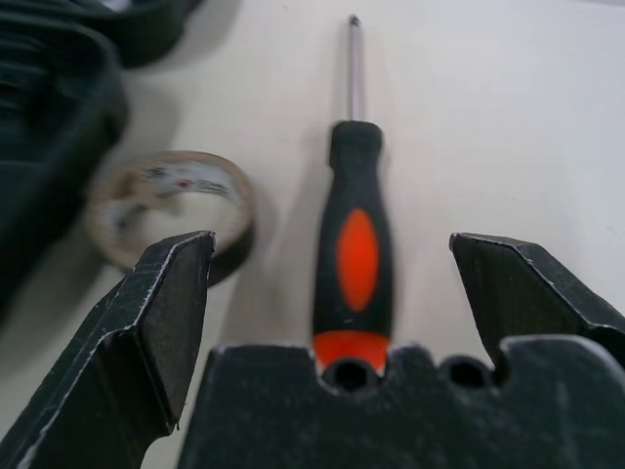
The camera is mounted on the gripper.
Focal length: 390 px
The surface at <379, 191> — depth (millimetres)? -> 128 millimeters
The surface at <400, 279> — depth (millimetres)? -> 125 millimeters
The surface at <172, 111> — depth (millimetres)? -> 163 millimeters
